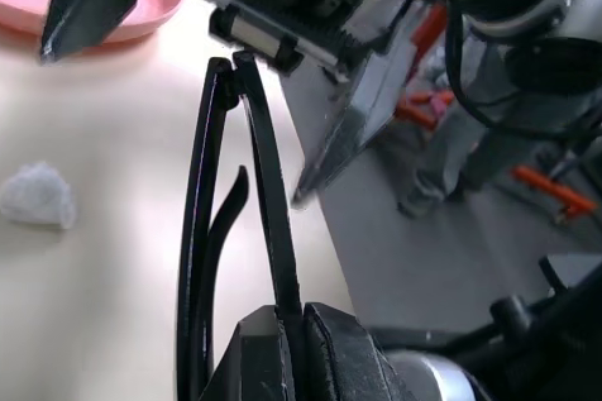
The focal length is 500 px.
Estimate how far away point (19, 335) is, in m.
0.19
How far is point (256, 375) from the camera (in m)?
0.07
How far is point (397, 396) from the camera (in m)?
0.07
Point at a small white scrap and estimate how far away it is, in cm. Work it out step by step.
Location: (36, 199)
Edge pixels: (1, 188), (74, 199)
Span in pixels = √((74 − 1)² + (199 − 188)²) = 74 px
True span ≈ 3.2 cm
Depth = focal length × true span / span in pixels = 500 × 3.2 / 74 = 21.6 cm
